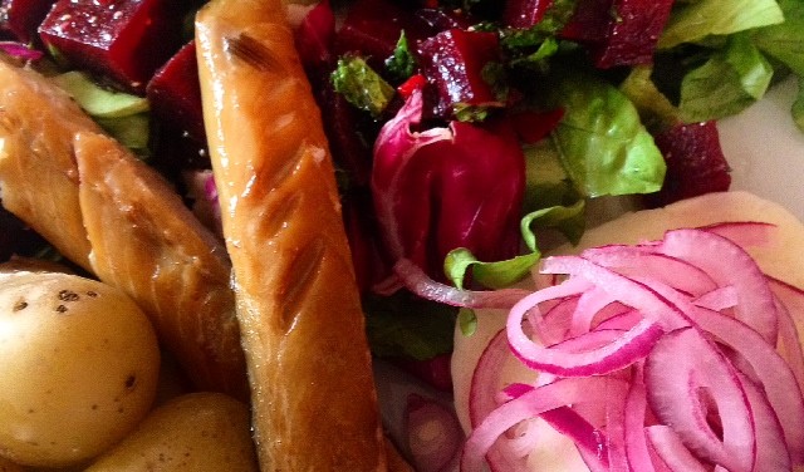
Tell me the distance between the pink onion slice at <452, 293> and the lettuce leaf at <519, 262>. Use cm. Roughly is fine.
2
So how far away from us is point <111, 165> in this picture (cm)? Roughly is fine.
31
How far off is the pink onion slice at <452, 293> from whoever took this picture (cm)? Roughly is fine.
33
